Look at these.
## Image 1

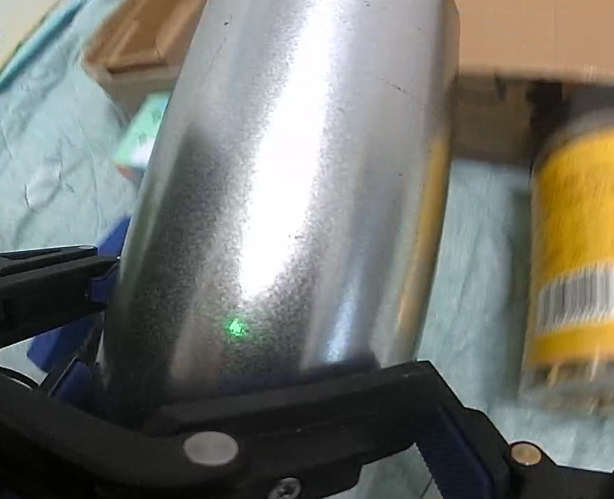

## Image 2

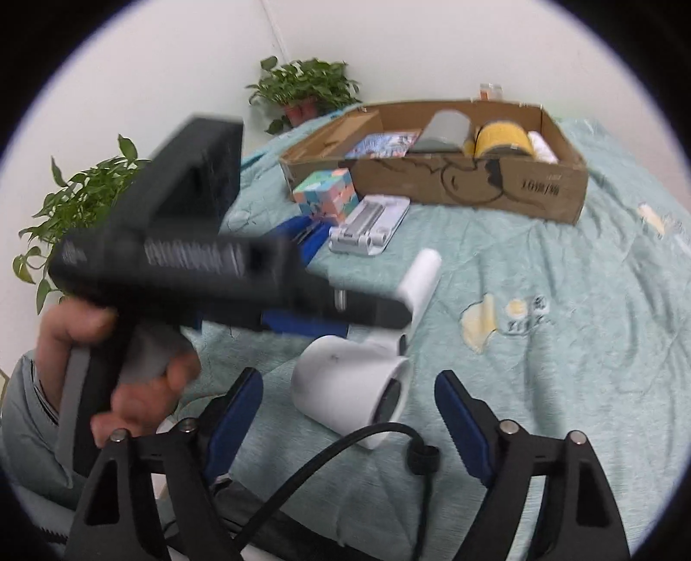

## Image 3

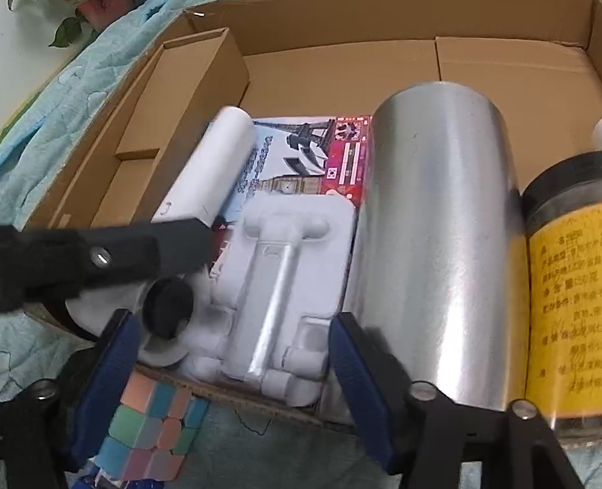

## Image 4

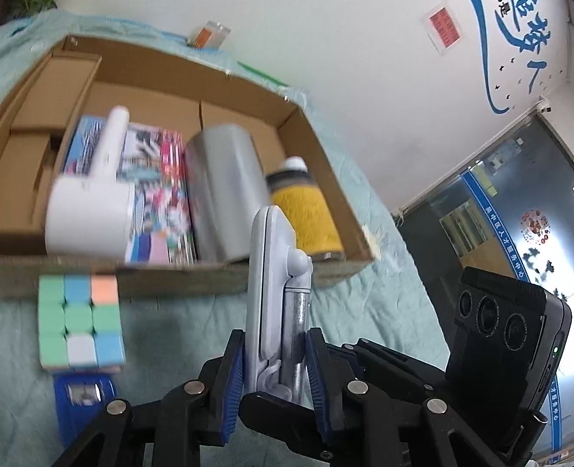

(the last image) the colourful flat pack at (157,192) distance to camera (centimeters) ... 25.2
